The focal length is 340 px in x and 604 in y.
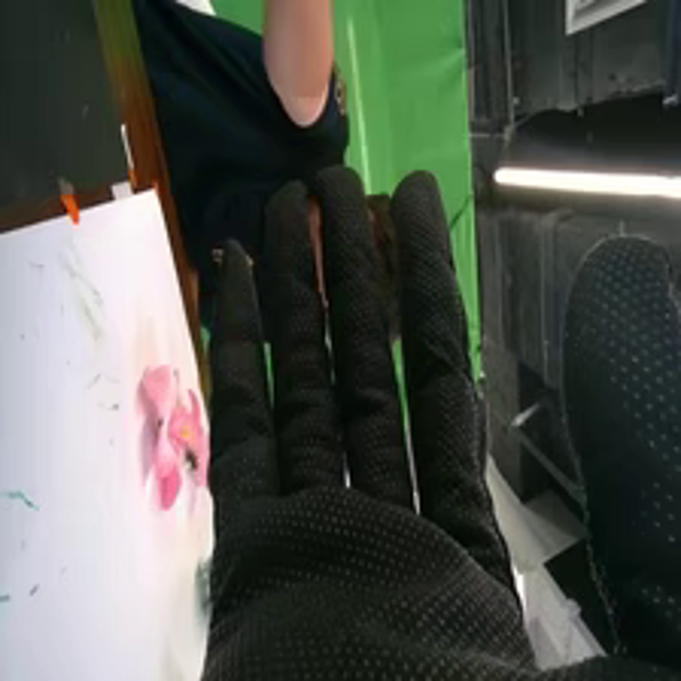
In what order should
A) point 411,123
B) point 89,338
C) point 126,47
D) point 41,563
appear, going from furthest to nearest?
point 411,123 → point 126,47 → point 89,338 → point 41,563

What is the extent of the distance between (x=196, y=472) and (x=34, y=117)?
0.244m

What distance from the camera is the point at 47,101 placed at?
240 millimetres

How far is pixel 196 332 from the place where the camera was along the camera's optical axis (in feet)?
1.661

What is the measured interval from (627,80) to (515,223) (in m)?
0.752

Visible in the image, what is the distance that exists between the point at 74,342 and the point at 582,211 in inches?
83.49

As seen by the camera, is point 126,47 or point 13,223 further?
point 126,47

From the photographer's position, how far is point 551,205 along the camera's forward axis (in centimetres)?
193.1

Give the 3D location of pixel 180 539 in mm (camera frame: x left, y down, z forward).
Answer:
(160, 111, 336)

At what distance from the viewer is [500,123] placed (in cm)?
221.6

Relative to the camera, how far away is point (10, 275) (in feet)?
0.604

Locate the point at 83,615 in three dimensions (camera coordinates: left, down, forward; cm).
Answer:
(14.9, 9.0, 19.6)

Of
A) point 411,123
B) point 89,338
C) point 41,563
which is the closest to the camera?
point 41,563

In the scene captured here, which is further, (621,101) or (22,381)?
(621,101)

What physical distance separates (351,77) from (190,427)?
111.6cm

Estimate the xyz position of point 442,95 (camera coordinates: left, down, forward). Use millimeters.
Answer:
(-389, -539, 1350)

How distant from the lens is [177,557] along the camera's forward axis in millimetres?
325

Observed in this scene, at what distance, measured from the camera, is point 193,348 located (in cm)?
48.2

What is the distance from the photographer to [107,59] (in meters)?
0.353

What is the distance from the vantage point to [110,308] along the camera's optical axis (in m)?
0.278

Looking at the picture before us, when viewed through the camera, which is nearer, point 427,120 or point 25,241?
point 25,241

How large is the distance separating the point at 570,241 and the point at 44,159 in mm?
2154

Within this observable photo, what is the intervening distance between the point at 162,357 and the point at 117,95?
0.535 ft
